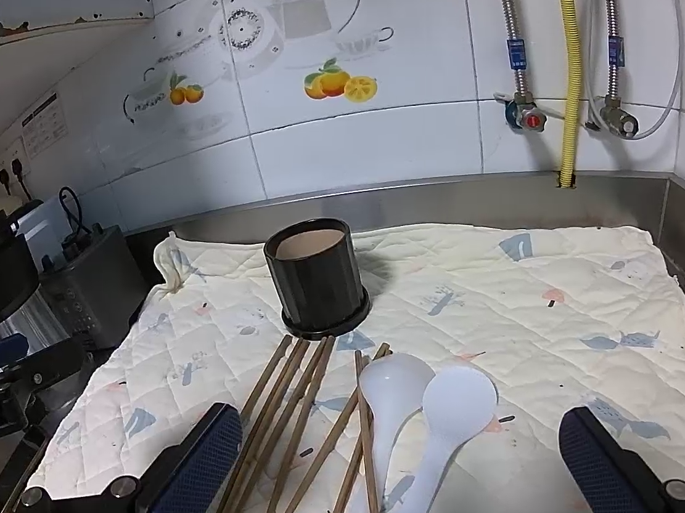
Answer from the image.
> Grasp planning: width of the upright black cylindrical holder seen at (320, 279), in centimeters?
9.8 cm
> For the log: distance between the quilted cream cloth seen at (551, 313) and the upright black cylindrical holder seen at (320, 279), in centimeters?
26.7 cm
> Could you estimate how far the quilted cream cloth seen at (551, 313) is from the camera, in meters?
0.418 m
